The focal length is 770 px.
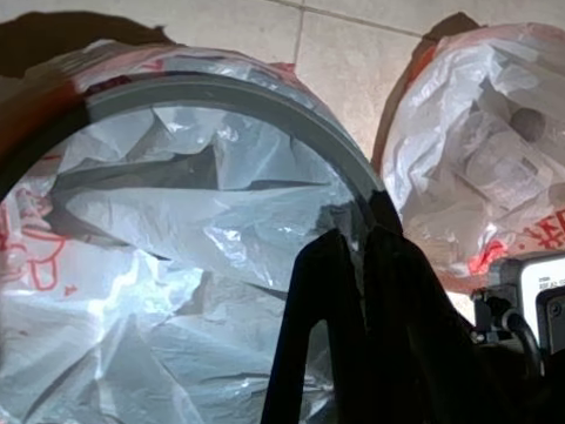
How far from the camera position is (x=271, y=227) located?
42.9cm

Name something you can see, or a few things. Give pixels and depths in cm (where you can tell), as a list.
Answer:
- full trash bag [536, 149]: 71.8 cm
- new bag [123, 316]

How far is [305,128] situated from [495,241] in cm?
26.3

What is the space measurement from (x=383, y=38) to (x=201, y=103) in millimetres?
407

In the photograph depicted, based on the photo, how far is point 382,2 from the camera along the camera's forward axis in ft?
2.485

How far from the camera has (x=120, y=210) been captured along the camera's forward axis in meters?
0.407

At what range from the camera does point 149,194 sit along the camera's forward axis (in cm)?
41.0

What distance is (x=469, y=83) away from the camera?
0.733 meters

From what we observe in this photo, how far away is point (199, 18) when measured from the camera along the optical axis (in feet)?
2.285

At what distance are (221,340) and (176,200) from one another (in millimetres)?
87

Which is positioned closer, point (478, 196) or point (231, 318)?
point (231, 318)

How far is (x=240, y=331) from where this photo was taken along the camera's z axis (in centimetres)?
44.3

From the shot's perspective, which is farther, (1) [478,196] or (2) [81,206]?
(1) [478,196]

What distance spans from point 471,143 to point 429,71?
8.0 centimetres

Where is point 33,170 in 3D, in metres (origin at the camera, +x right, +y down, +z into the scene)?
(-0.122, -0.019, 0.372)

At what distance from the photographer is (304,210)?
0.430 metres

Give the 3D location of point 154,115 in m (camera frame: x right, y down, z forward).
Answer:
(-0.068, -0.049, 0.398)
